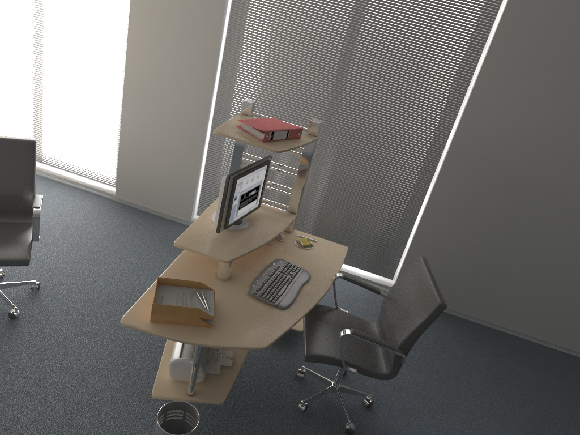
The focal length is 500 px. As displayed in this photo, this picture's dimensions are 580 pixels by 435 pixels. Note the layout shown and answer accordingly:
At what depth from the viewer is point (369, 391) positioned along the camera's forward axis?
3445mm

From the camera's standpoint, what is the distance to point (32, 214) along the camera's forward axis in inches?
133

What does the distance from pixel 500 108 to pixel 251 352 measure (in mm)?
2556

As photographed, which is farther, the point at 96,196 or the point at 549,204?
the point at 96,196

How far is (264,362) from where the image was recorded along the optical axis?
345 centimetres

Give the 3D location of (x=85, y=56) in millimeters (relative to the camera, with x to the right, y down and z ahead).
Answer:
(-1819, -1432, 4462)

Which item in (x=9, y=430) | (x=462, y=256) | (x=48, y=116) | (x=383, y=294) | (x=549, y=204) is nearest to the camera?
(x=9, y=430)

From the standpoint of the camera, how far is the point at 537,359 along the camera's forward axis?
13.8 feet

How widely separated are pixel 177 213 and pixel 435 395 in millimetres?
2780

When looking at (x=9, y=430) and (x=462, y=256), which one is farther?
(x=462, y=256)

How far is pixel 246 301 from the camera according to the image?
2810 millimetres

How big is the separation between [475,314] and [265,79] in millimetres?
2754

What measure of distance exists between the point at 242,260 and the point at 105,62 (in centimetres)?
258

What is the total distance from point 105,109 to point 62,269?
1.60 metres

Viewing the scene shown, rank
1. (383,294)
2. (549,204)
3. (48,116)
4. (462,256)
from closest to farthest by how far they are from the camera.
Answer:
(383,294), (549,204), (462,256), (48,116)

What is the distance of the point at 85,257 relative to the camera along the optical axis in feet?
13.2

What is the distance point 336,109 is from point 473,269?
1.80 m

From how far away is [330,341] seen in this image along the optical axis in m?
2.96

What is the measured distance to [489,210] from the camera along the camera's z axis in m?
4.08

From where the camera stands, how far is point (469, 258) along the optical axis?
14.0 ft

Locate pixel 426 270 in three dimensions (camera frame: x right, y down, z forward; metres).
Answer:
(0.80, 0.31, 2.94)

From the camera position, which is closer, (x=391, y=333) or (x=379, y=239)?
(x=391, y=333)

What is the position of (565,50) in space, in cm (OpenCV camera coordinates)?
(192, -116, 349)
